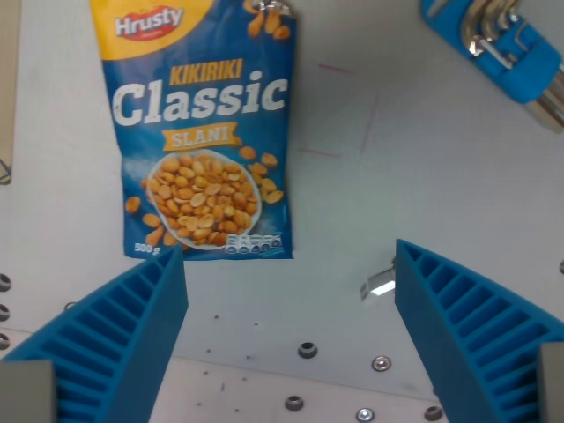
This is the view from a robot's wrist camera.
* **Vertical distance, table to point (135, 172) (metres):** 0.023
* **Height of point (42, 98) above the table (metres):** 0.000
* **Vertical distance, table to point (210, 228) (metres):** 0.024
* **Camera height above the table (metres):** 0.412
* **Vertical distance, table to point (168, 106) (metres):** 0.034
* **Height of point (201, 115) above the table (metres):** 0.037
